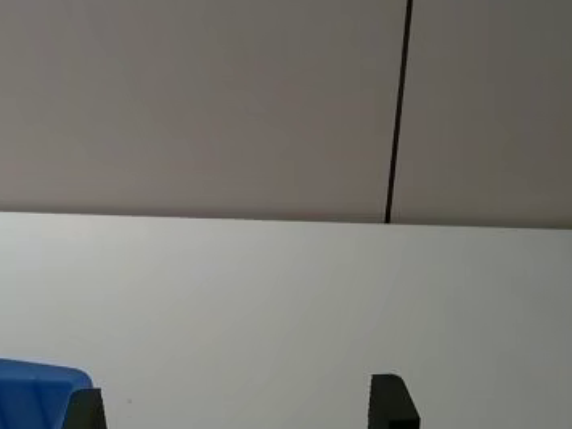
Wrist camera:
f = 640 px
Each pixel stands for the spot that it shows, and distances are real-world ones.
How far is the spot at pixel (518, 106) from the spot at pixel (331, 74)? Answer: 140 mm
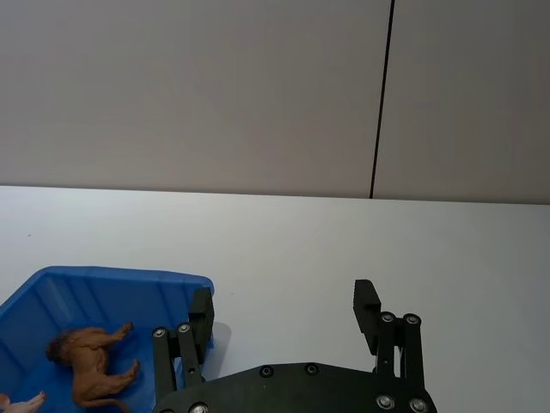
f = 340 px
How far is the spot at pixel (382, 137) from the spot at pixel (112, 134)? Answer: 421 mm
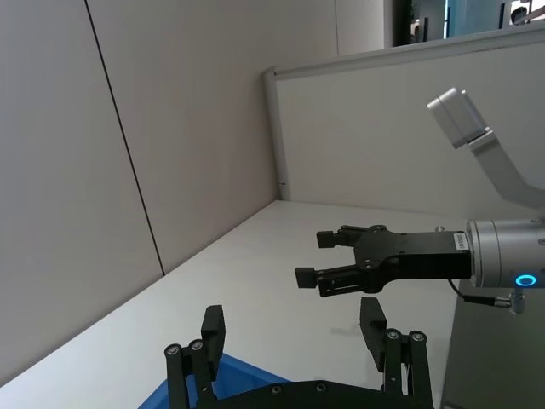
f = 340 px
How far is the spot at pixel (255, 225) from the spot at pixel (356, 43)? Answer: 949 mm
